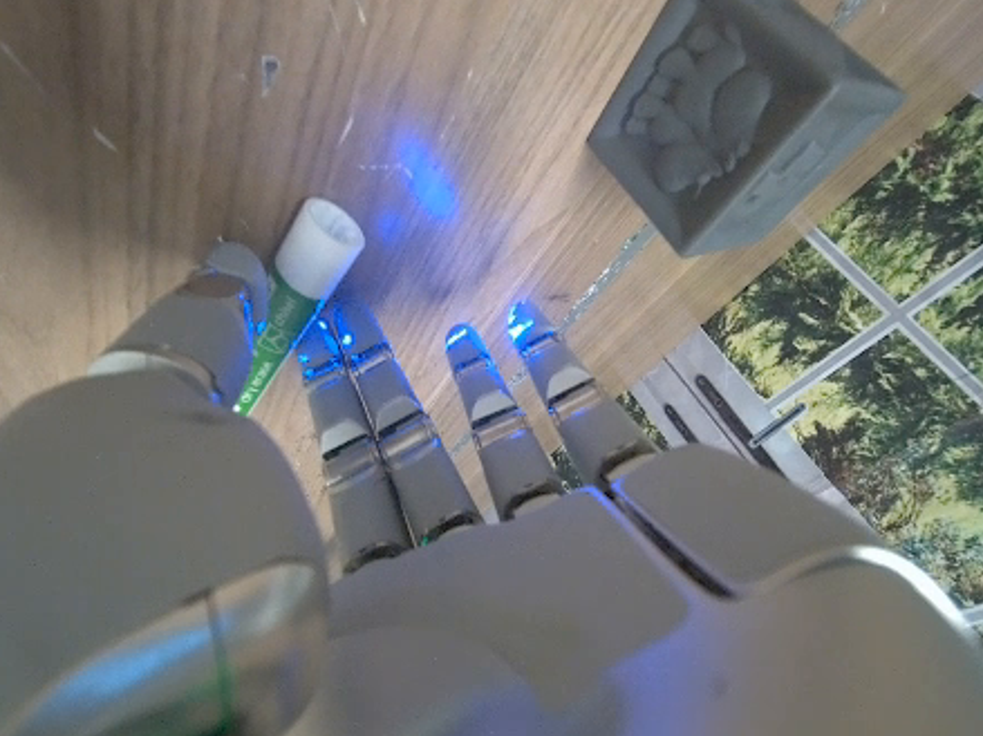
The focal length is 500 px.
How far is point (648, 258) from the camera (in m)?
0.290
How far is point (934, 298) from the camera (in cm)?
37.2
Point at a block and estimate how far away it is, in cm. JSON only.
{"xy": [740, 104], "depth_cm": 13.6}
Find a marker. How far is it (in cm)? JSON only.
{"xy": [303, 262], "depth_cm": 13.5}
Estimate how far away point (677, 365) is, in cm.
52.1
